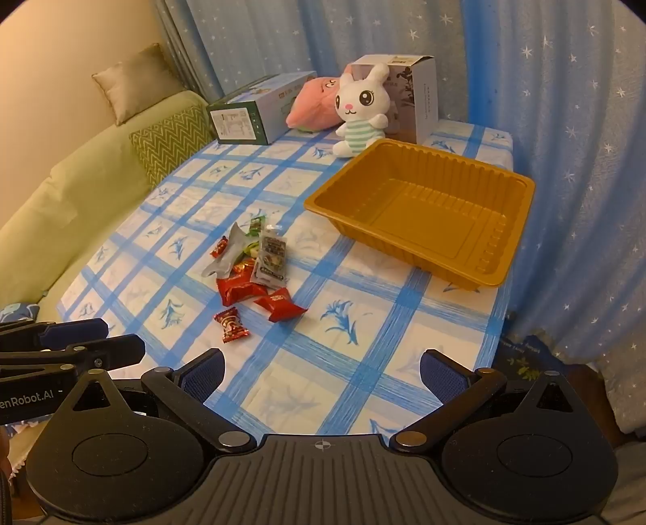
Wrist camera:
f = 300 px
Q: I want to know how far the surface at (433, 298) is from the camera. No need to be exact. Say it as you would aloud.
A: three hundred fifty-two millimetres
Q: Pick the nearer of the surface at (168, 81) and the surface at (547, 349).
A: the surface at (547, 349)
Q: Let me know the depth of the surface at (504, 266). No need to be exact. Say it as you would aloud.
A: two hundred seventy-seven millimetres
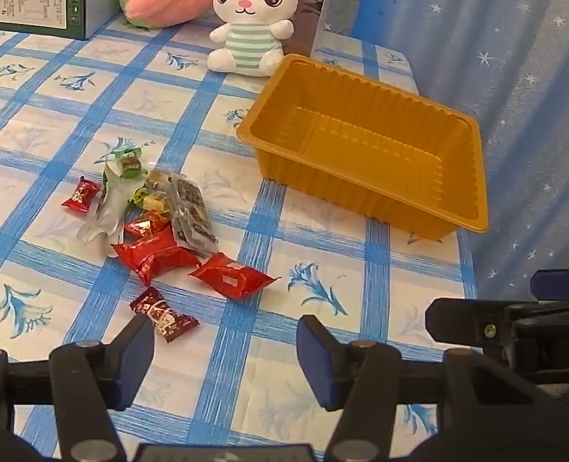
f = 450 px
Q: I want to know how far the surface at (274, 29) is from the camera. No need to be exact. Say it as you would aloud.
A: five hundred eighty-one millimetres
Q: Pick the nearer of the surface at (216, 58) and the surface at (509, 162).
A: the surface at (216, 58)
Q: Let me know the depth of the surface at (60, 305). No need to be exact. Say it as you would aloud.
A: three hundred forty-five millimetres
